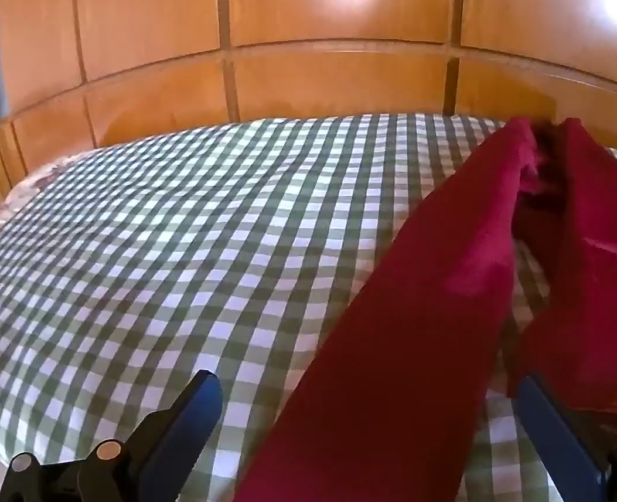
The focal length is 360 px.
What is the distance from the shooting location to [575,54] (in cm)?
37.4

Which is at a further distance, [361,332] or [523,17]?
[523,17]

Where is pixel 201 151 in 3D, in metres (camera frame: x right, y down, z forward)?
(-0.145, -0.132, 0.459)

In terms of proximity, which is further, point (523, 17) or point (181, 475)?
point (523, 17)

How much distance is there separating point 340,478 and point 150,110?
630mm

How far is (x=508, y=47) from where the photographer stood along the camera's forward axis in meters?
0.40

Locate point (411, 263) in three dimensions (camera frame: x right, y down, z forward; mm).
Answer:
(65, 7, 224)

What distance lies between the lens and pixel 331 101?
51.7 centimetres

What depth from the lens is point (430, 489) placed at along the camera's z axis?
0.12 m

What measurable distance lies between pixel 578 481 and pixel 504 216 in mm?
201

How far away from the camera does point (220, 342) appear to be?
20.6 centimetres

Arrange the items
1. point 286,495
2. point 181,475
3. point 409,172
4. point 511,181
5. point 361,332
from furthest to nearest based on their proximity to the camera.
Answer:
1. point 409,172
2. point 511,181
3. point 361,332
4. point 286,495
5. point 181,475

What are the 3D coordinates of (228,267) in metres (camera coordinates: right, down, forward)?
(-0.059, 0.011, 0.264)

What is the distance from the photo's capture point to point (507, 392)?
0.16 metres

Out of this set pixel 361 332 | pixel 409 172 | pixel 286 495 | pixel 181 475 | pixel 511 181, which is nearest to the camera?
pixel 181 475

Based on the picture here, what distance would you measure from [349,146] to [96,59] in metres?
0.51

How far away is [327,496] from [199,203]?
0.30m

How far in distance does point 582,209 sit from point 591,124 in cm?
37.9

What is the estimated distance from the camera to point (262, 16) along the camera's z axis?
17.22 inches

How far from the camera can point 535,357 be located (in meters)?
0.16

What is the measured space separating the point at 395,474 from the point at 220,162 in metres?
0.39

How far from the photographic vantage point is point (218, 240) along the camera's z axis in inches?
11.56

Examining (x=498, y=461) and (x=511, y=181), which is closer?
(x=498, y=461)
